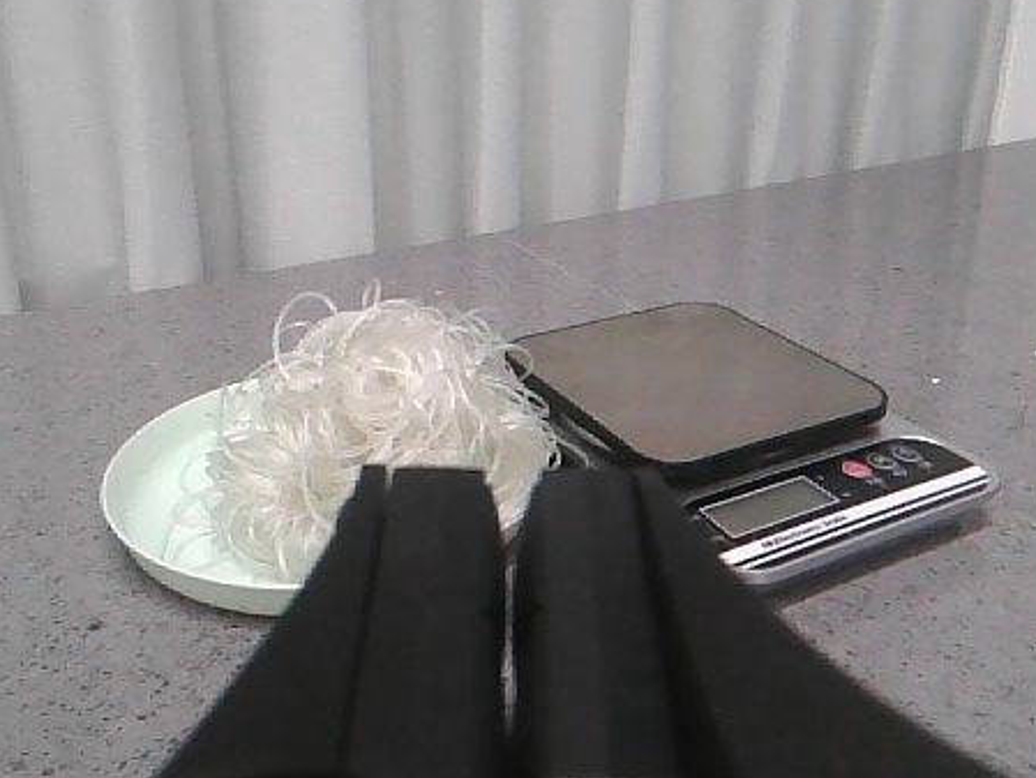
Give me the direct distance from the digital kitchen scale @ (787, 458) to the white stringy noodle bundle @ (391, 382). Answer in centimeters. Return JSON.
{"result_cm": 17.2}
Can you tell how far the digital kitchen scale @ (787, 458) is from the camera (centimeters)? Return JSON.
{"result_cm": 47.4}
